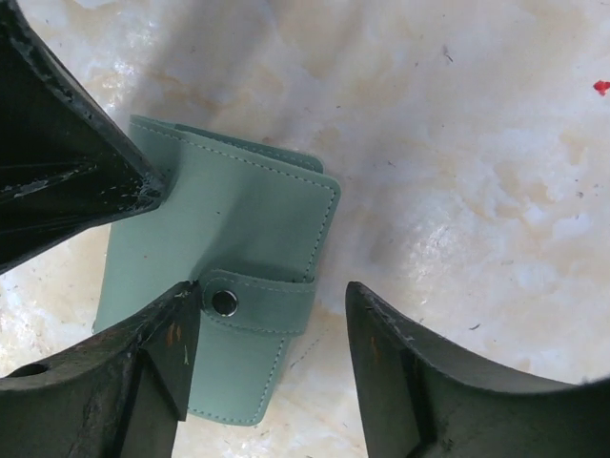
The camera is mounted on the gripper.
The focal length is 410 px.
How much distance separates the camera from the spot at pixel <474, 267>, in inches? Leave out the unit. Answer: 6.2
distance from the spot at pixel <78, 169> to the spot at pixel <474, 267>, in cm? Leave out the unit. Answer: 13.6
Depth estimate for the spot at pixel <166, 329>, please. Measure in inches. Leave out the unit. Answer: 4.1
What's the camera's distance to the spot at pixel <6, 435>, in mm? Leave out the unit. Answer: 48
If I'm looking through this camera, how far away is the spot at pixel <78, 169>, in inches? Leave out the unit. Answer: 4.0
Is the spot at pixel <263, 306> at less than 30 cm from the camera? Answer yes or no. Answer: Yes.
